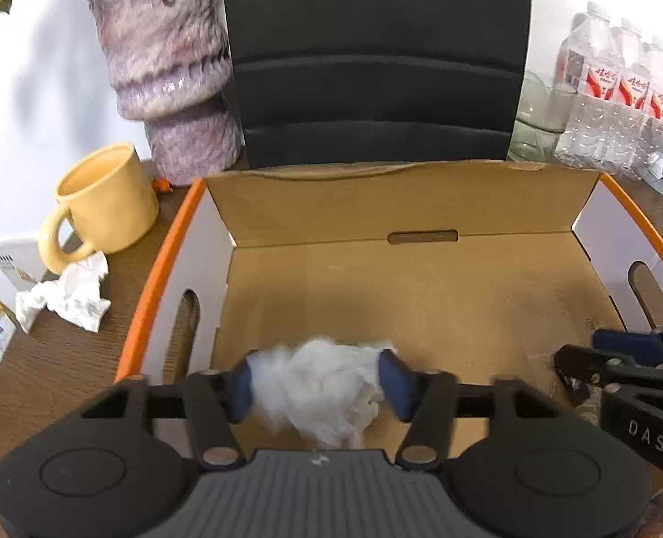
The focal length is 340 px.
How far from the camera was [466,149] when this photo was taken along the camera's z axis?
294 millimetres

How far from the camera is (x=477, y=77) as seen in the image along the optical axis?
0.24 meters

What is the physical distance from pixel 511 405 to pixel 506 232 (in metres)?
0.23

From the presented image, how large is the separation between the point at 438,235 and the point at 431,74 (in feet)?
0.46

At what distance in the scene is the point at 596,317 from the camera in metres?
0.20

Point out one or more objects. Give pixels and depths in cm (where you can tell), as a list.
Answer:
- open cardboard box (413, 206): 24.5 cm
- crumpled white tissue (323, 391)
- purple vase (169, 74): 24.6 cm
- yellow mug (105, 201): 24.9 cm

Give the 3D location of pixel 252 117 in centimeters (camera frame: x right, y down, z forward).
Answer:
(-7.1, -13.8, 28.1)

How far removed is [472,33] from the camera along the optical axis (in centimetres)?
21.0

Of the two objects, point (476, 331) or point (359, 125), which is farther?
point (359, 125)

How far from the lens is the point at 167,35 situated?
22.0cm

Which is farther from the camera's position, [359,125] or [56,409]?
[359,125]

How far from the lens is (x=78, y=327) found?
227mm

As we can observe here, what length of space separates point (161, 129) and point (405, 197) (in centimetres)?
25.4

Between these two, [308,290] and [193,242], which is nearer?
[193,242]

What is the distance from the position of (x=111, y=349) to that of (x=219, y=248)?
117 millimetres

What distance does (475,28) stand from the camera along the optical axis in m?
0.21

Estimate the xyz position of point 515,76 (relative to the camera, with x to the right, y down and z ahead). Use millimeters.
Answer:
(162, -169, 230)

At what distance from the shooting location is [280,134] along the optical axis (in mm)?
293
